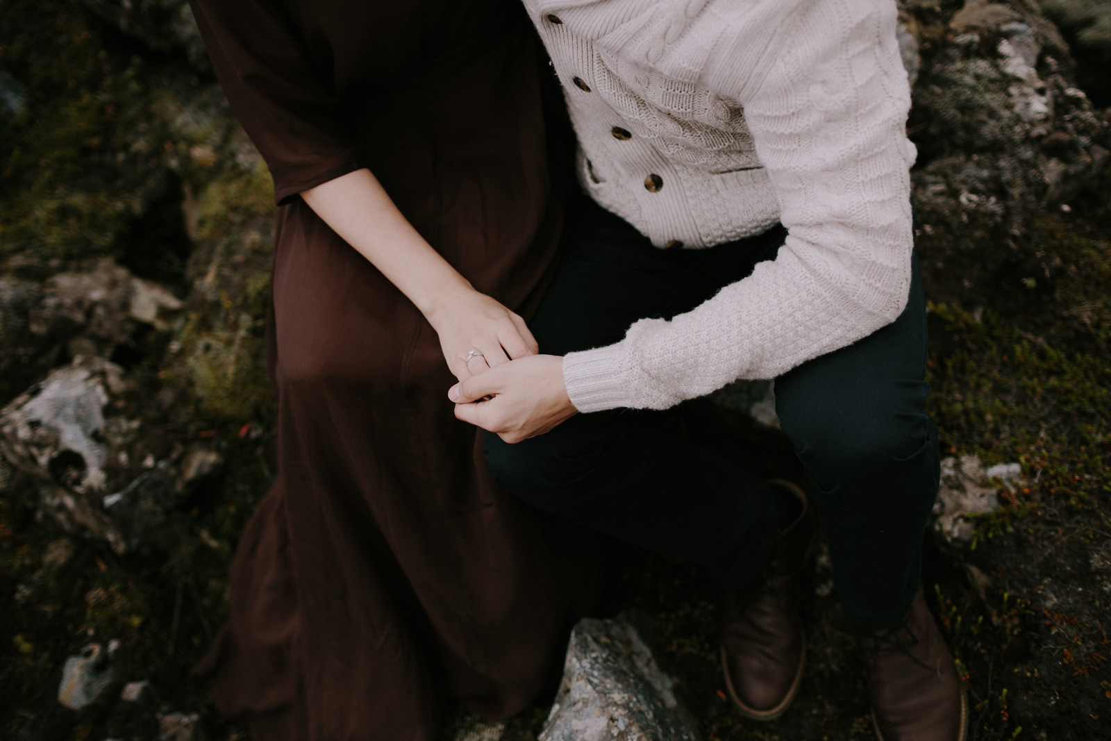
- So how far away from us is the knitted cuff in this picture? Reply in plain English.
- In camera coordinates, the knitted cuff has a depth of 71.6 centimeters.
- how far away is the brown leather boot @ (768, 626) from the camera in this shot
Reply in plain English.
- In camera coordinates, the brown leather boot @ (768, 626) has a depth of 94.1 centimeters.
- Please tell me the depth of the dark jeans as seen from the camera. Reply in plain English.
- The dark jeans sits 86.4 centimeters from the camera.
